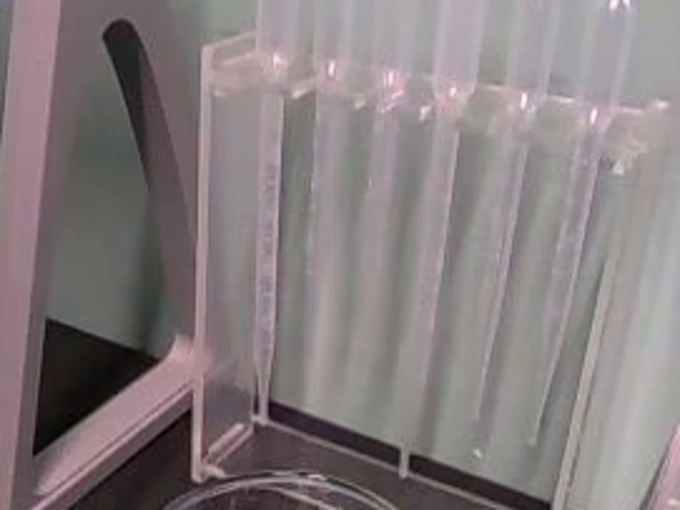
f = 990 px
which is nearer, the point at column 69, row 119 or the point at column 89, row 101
The point at column 69, row 119 is nearer the lens.
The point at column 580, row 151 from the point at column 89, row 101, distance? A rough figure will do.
It's about 25cm.
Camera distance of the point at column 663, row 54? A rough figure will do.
Depth: 35cm.
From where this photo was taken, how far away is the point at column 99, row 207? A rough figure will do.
50cm or so.
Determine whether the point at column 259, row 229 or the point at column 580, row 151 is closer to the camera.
I'd say the point at column 580, row 151.
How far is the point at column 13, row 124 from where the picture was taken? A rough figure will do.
Depth: 34cm.
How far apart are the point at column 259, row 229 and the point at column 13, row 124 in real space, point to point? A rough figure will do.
It's about 11cm.
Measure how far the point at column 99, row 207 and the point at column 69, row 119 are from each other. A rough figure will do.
Around 16cm, point to point.
